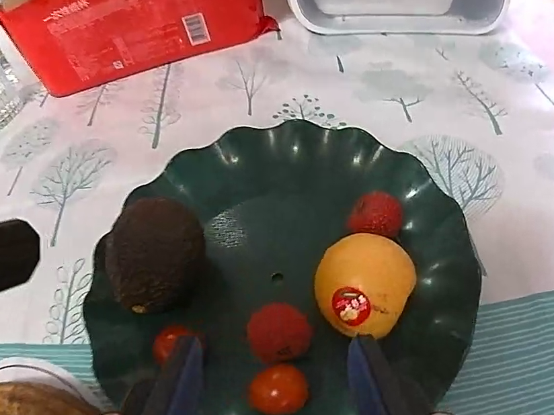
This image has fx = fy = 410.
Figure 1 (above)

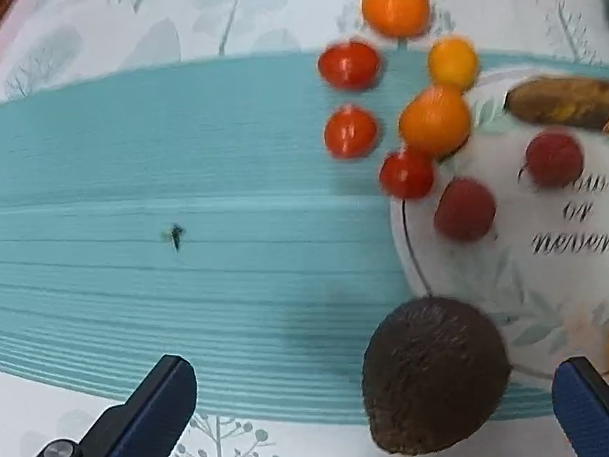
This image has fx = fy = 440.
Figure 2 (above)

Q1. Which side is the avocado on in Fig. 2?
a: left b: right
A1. b

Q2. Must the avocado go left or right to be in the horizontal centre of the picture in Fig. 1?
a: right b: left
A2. a

